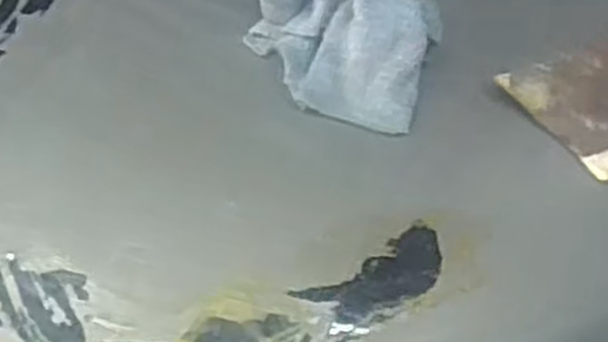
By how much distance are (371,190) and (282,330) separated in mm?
115

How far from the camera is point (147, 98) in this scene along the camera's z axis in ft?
2.067

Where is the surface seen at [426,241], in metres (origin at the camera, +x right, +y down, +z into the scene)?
(0.078, 0.045, 0.574)

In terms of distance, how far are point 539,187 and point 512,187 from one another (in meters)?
0.020

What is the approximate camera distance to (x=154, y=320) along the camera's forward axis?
20.56 inches

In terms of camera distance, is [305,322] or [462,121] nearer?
[305,322]

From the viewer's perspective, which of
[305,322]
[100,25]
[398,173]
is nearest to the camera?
[305,322]

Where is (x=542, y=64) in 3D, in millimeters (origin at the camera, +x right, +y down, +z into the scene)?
(180, -81, 676)

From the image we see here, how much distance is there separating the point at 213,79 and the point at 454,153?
0.588 feet

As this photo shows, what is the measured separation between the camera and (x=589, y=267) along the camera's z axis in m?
0.592

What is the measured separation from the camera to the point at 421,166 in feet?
1.974

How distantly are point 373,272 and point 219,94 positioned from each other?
175mm

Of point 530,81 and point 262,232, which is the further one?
point 530,81

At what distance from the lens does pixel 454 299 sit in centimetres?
55.9

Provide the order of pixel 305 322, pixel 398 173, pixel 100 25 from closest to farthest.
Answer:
pixel 305 322 → pixel 398 173 → pixel 100 25

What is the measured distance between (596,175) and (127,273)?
0.329 metres

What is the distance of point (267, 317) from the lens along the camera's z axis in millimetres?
528

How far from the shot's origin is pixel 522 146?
63.1 centimetres

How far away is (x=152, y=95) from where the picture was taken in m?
0.631

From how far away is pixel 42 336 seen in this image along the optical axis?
511mm

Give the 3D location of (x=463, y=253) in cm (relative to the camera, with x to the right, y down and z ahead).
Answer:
(10.3, 5.3, 57.7)

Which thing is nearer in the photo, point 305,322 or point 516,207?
point 305,322

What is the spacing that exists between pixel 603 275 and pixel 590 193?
0.196 ft
